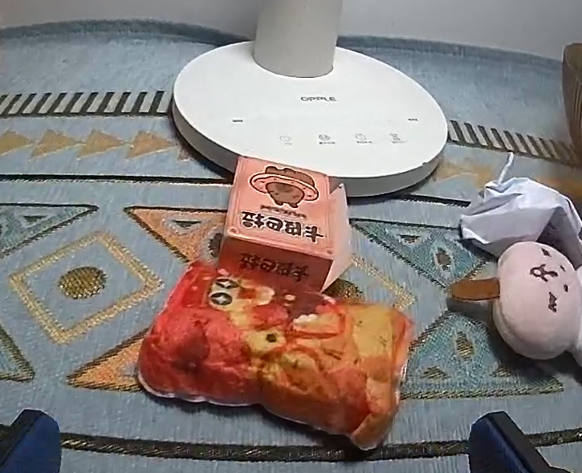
(1) Which object lies further away from the lens, the surface at (264, 427) or the surface at (571, 50)?
Solution: It would be the surface at (571, 50).
(2) How far does the surface at (510, 143) lie from the point of view of this shot?
Solution: Maybe 12.3 inches.
(3) From the camera, how far is the surface at (13, 181)?
Solution: 8.6 inches, roughly.
(4) Which is further off, the surface at (30, 95) or the surface at (109, 398)?
Solution: The surface at (30, 95).
(5) Camera distance of the surface at (536, 272)?
Solution: About 7.1 inches.
